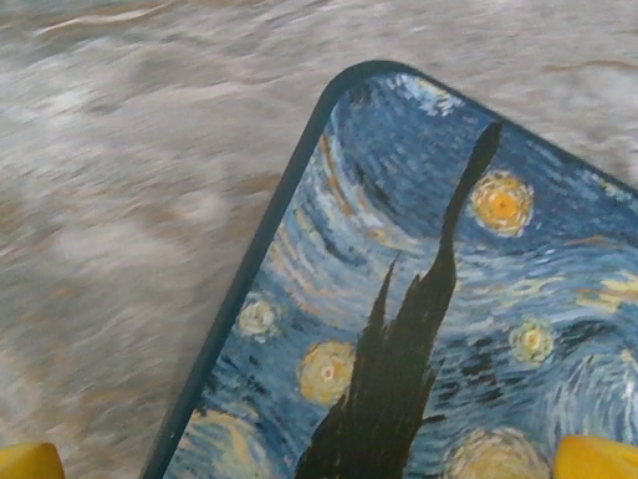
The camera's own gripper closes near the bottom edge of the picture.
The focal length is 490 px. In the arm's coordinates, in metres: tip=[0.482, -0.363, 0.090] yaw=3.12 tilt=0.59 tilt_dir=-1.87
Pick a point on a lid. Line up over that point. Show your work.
Lid: at (427, 361)
Going straight down, the gripper lands at: (266, 417)
Offset right in the image ~ 0.030 m
Offset up in the image ~ 0.020 m
Image right, in the arm's axes = (cos(yaw), sin(yaw)) = (cos(3.12), sin(3.12)) = (-1.000, 0.022)
Image up, in the arm's axes = (-sin(yaw), cos(yaw)) = (-0.022, -1.000)
Move = offset right * image right + offset up * image up = 0.030 * (-1.000, 0.022) + 0.020 * (-0.022, -1.000) = (-0.030, -0.019) m
New position = tip + move = (0.482, -0.363) + (-0.030, -0.019) = (0.452, -0.382) m
Length of the move = sqrt((-0.030)**2 + (-0.019)**2) = 0.036 m
Already lined up (within 0.02 m)? 0.036 >= 0.02, so no
